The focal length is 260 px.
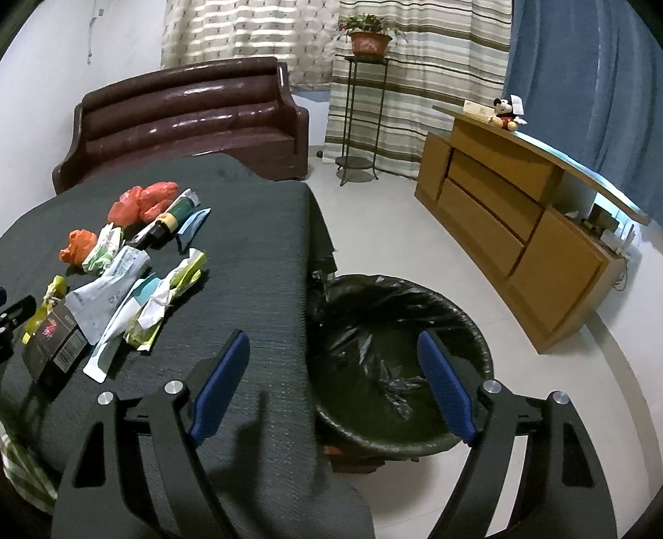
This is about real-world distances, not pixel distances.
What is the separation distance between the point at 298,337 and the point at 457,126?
1.361 meters

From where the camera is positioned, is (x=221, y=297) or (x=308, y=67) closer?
(x=221, y=297)

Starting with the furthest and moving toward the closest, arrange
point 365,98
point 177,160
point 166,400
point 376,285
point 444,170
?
point 365,98, point 444,170, point 177,160, point 376,285, point 166,400

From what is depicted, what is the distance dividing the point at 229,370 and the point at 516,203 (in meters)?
1.136

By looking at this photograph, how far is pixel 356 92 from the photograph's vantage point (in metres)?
1.667

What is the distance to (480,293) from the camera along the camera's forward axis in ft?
3.436

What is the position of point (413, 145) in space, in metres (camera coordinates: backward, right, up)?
(-1.802, 0.627, 0.956)

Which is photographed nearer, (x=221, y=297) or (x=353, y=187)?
(x=221, y=297)

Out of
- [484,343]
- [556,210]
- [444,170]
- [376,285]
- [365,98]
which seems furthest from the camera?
[365,98]

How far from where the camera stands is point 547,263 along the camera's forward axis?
730 mm

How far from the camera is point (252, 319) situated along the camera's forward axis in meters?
0.175

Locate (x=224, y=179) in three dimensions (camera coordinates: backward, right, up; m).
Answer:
(-0.433, -0.195, 0.163)

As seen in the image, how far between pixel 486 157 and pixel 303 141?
116.9cm

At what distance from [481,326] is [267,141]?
159.1 cm

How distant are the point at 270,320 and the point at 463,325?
10.27 inches

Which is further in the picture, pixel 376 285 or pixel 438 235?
pixel 438 235

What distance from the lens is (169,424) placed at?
0.053 metres

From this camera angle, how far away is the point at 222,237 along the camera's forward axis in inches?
9.70

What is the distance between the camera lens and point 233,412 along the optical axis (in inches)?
4.87

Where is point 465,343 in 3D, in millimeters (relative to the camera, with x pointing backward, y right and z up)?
(-307, 177, -99)

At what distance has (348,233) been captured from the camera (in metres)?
1.342

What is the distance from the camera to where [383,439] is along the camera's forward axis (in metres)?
0.197

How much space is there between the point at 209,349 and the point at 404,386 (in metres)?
0.289
